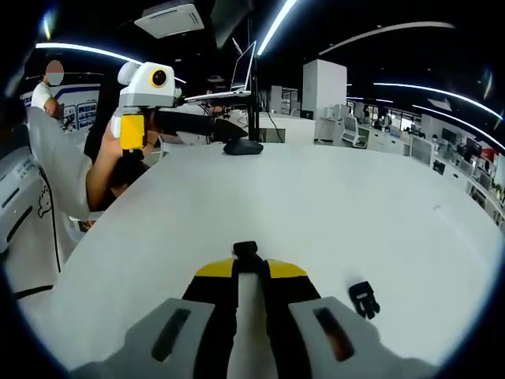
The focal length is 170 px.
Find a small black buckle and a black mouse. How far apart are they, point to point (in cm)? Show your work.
Small black buckle: pixel (367, 307), depth: about 7.6 cm
Black mouse: pixel (237, 146), depth: about 41.4 cm
Gap in the image plane: about 23.0 cm
Depth gap = 41.4 - 7.6 = 33.8 cm
Distance = sqrt(gap in the image plane^2 + depth gap^2) = sqrt(23.0^2 + 33.8^2) = 40.9 cm
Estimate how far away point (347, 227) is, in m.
0.17
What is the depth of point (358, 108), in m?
4.27
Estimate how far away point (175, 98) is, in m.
0.21
